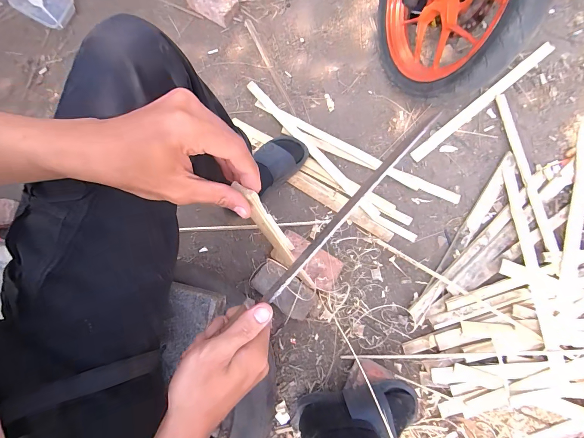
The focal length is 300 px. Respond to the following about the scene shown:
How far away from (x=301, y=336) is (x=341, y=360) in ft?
0.38

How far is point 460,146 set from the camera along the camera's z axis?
0.87 metres

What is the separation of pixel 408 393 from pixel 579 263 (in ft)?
1.90

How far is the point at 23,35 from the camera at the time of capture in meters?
0.98

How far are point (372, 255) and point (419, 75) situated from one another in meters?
0.49

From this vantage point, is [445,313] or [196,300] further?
[445,313]

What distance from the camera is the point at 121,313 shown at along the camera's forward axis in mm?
384

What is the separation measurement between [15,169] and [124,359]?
254mm

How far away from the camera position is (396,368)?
74.8 centimetres

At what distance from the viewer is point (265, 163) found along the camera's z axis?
796 mm

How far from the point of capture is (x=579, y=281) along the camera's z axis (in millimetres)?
761

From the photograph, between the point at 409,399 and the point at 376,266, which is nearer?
the point at 409,399

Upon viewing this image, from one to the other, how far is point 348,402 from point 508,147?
0.81 metres

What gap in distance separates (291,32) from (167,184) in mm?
919

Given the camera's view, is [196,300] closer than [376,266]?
Yes

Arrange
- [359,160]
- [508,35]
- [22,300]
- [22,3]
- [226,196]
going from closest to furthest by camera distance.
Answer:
[226,196] → [22,300] → [508,35] → [359,160] → [22,3]

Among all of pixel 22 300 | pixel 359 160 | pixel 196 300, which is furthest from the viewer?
pixel 359 160

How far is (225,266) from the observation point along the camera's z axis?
79.7cm

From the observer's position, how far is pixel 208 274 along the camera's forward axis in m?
0.61

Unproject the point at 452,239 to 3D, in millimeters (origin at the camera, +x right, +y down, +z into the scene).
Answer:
(428, 53, 806)

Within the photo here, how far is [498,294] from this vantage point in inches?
29.83

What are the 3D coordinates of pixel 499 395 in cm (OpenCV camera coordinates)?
(46.8, 39.8, 68.3)

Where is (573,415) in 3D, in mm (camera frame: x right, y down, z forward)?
(655, 458, 703)
